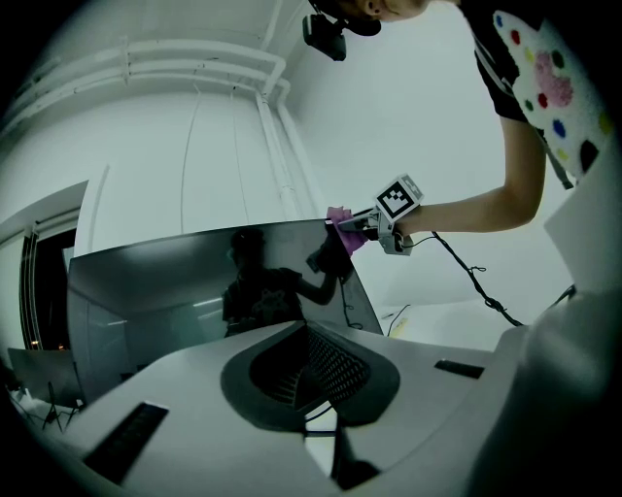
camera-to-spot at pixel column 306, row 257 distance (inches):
12.5
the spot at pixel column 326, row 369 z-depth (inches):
3.2
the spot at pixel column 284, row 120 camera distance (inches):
41.9
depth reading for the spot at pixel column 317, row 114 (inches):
42.3
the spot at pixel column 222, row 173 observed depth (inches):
27.0
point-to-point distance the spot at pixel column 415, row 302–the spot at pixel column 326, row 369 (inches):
33.3
